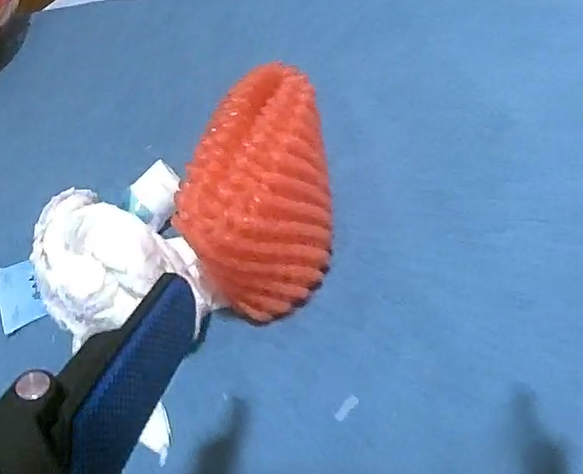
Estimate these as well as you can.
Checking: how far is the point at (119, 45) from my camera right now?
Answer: 47.3 cm
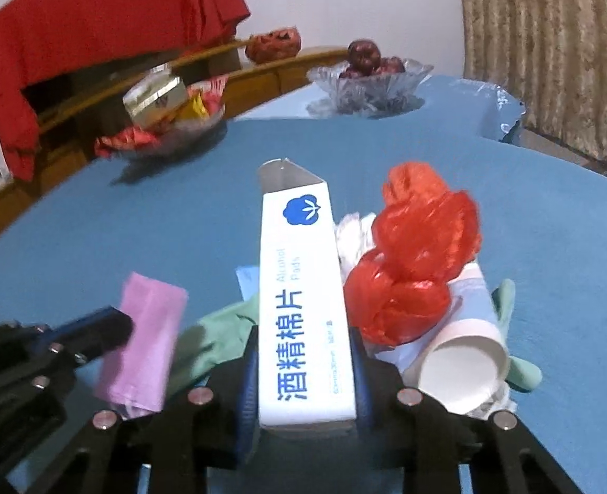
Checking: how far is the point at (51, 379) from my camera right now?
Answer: 8.7 cm
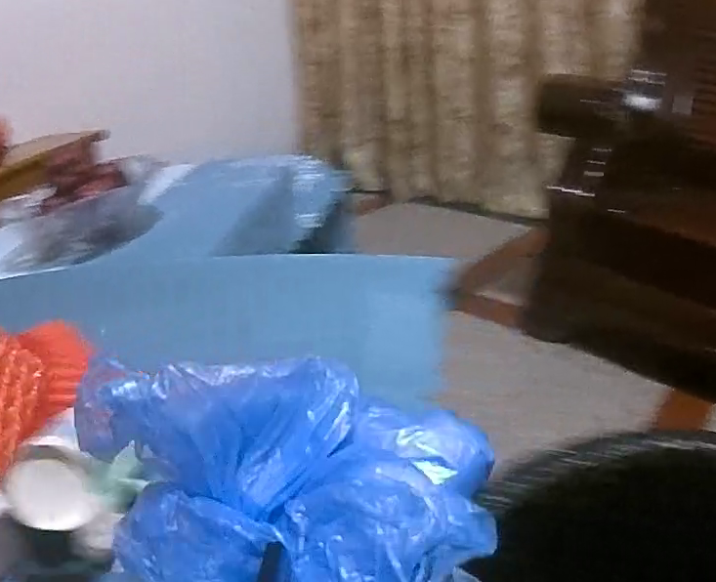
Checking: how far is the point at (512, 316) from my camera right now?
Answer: 153.8 cm
